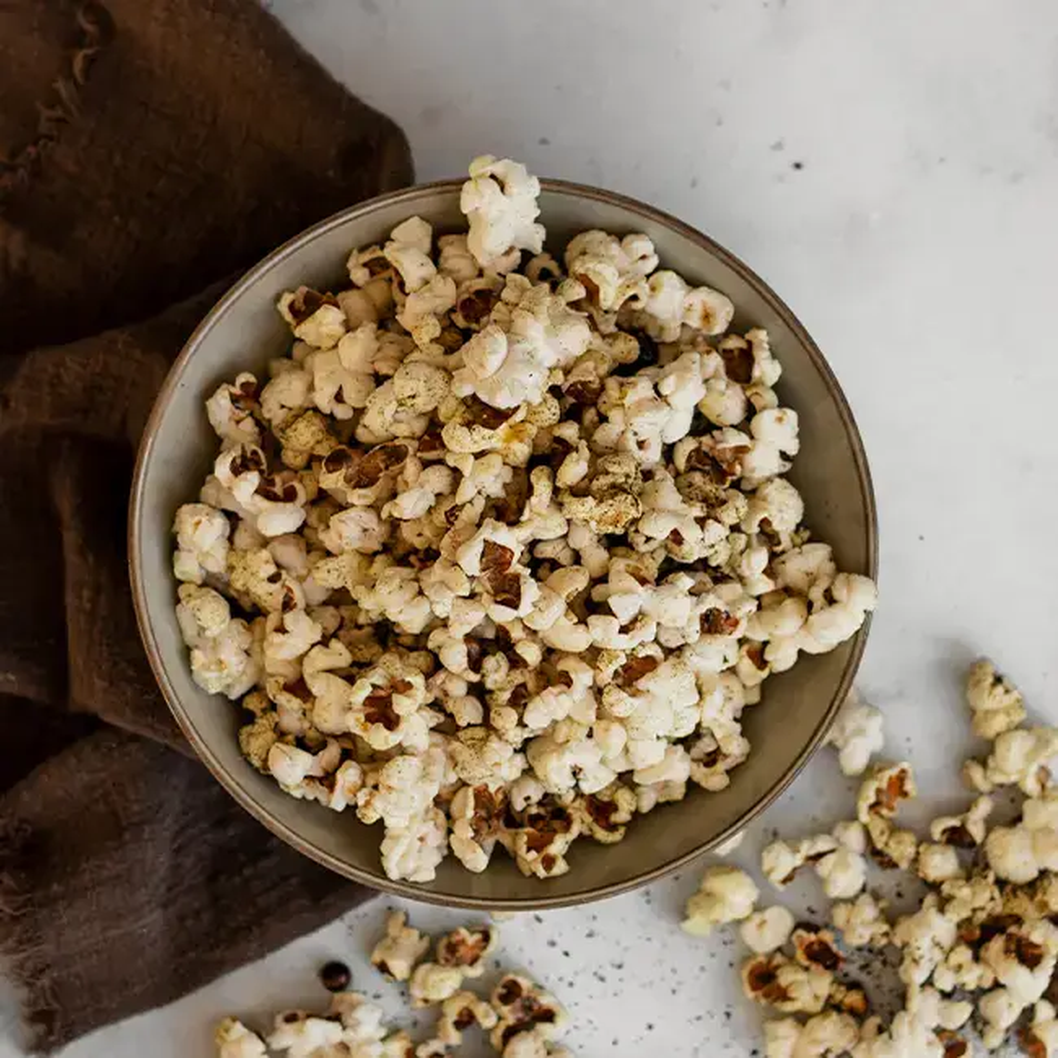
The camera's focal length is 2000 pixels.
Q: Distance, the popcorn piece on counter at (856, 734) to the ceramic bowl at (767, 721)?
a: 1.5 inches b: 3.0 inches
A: a: 1.5 inches
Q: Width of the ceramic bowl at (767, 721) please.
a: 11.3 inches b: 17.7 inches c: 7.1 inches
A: c: 7.1 inches
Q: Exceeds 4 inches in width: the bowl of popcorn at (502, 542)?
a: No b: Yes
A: b: Yes
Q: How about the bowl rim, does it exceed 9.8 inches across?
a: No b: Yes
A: a: No
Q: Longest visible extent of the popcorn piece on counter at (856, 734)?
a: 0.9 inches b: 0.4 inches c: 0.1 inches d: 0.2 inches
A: a: 0.9 inches
